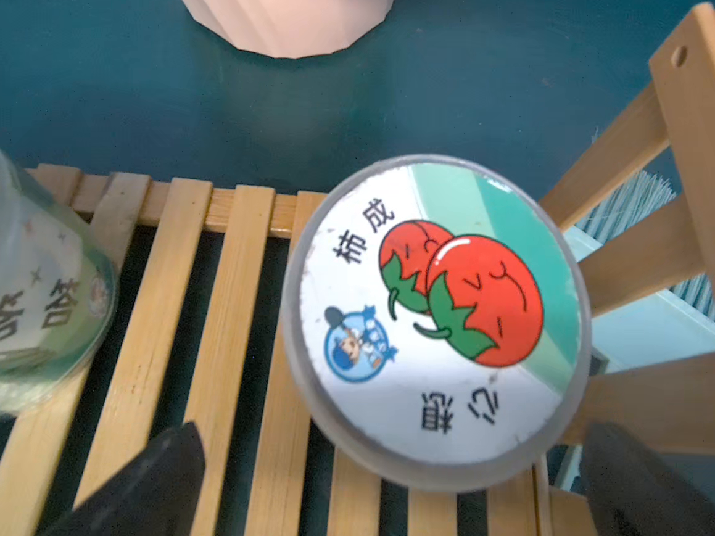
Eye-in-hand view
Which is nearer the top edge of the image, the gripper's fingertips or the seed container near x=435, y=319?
The seed container near x=435, y=319 is closer to the top edge than the gripper's fingertips.

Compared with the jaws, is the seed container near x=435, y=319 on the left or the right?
That's right.

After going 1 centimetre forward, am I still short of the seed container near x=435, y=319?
Yes.

